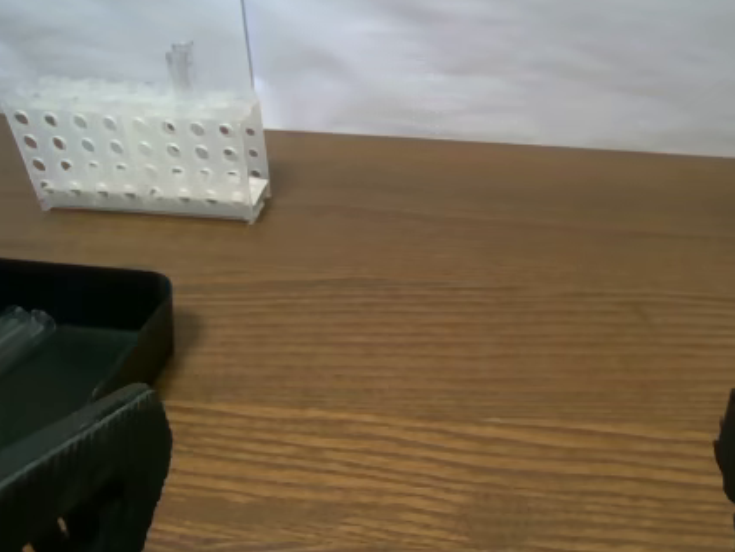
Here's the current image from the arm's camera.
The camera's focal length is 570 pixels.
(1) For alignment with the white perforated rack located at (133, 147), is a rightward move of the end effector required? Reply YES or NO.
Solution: NO
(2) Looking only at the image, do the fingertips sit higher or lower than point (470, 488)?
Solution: In the image, the fingertips appear higher than point (470, 488).
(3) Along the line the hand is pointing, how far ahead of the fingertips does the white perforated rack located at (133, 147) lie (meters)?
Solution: Estimated 0.346 meters.
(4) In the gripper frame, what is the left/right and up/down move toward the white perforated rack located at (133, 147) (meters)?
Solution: Shift 0.245 meters to the left and 0.066 meters down.
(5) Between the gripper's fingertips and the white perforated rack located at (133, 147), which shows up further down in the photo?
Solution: In the photo, the gripper's fingertips appear further down.
